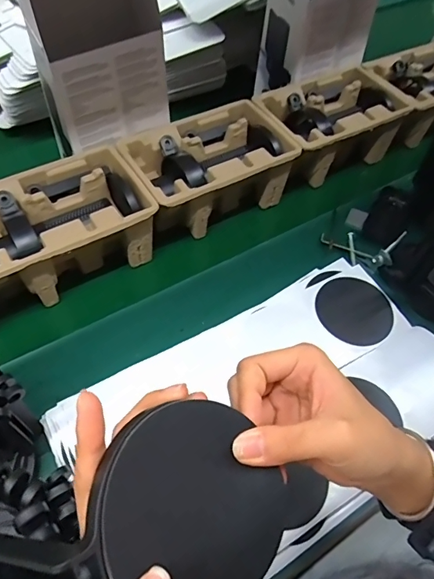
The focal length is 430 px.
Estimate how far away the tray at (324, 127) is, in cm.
71.3
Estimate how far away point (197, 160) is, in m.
0.592
